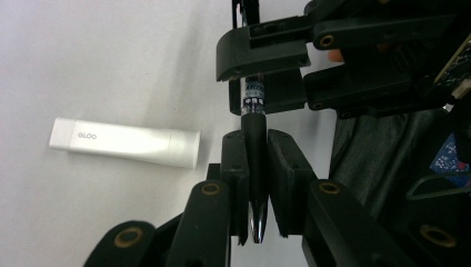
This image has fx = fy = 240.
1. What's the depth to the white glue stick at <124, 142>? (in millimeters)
approx. 147 millimeters
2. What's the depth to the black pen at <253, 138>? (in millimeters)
approx. 92 millimeters
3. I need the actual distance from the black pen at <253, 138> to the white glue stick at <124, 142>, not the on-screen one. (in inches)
approx. 3.7 inches
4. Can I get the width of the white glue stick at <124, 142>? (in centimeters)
approx. 1.9 centimeters
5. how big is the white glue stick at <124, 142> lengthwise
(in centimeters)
approx. 8.8 centimeters
